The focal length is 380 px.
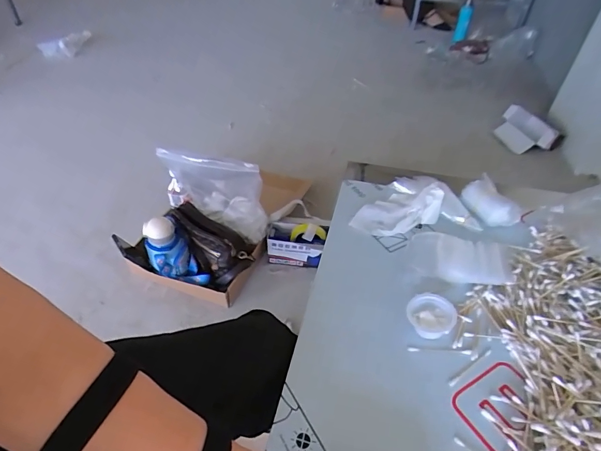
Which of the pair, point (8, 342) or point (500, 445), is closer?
point (8, 342)

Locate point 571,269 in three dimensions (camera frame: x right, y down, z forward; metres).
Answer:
(0.345, 0.056, 0.488)

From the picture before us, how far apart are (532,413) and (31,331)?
438mm

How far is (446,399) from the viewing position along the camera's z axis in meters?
0.40

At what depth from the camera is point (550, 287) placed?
0.48 metres

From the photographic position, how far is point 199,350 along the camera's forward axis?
0.46 meters

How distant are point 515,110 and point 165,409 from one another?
6.087ft

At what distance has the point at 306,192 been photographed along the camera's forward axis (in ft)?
4.46

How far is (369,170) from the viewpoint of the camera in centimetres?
71.8

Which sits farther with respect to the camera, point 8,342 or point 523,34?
point 523,34

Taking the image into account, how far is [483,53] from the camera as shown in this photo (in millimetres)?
2176

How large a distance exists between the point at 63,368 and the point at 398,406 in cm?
31.4

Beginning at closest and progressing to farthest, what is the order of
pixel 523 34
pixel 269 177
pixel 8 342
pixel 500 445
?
pixel 8 342
pixel 500 445
pixel 269 177
pixel 523 34

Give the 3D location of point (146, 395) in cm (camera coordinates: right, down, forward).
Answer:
(-11.2, 12.4, 27.7)

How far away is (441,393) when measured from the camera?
0.41 meters

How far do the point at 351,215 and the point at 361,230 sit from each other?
0.03 m

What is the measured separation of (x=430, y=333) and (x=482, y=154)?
1459mm

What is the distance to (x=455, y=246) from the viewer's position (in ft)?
1.75

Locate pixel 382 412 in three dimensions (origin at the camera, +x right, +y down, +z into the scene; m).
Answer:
(0.085, 0.194, 0.396)

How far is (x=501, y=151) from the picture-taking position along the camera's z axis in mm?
1628

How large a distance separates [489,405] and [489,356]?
0.192 ft

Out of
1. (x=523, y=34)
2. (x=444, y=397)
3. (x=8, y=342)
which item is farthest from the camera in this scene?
(x=523, y=34)

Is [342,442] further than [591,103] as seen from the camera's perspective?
No
